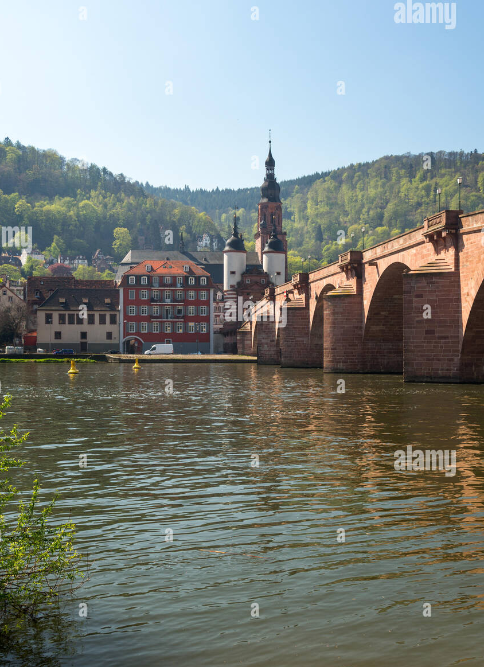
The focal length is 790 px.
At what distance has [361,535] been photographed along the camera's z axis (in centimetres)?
877

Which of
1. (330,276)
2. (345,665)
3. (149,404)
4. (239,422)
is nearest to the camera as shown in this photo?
(345,665)

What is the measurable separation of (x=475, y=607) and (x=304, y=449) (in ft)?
33.0

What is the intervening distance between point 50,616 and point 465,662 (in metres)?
3.20

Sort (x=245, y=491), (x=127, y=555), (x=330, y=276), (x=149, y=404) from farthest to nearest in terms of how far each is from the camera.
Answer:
(x=330, y=276), (x=149, y=404), (x=245, y=491), (x=127, y=555)

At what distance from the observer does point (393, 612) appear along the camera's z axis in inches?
243

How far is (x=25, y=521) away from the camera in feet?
22.0

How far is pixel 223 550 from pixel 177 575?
0.96 m

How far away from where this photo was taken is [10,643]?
575 centimetres

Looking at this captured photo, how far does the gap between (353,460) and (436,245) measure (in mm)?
24073

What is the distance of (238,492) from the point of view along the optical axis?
37.8 feet

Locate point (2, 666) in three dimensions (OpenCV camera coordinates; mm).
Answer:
(-1622, 2259, 5366)

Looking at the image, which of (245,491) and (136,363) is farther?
(136,363)

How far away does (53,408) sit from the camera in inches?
1070

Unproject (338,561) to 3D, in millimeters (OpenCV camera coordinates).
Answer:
(941, 2230, 7704)

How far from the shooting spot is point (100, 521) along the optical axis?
9.70 meters

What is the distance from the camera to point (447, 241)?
35651 mm

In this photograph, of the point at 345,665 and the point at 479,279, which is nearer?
the point at 345,665

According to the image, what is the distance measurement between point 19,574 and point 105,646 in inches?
49.2

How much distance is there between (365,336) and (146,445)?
35986 mm

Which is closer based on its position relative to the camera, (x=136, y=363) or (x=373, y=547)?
(x=373, y=547)

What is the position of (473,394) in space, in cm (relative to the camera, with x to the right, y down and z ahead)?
(880, 231, 2977)

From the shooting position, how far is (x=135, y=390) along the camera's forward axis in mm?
37234
